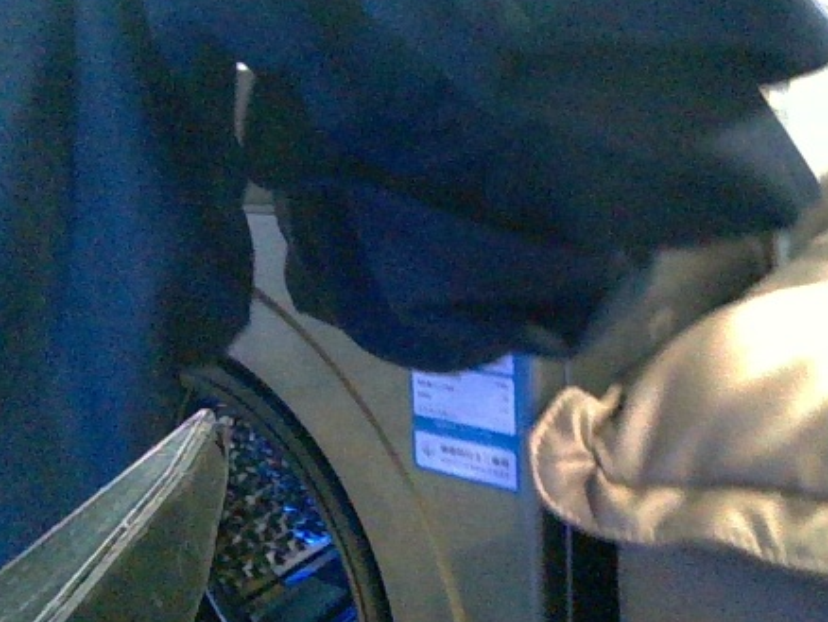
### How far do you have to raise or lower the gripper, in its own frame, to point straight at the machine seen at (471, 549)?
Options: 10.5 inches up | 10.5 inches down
10.5 inches down

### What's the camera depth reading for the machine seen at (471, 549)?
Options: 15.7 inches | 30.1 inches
15.7 inches

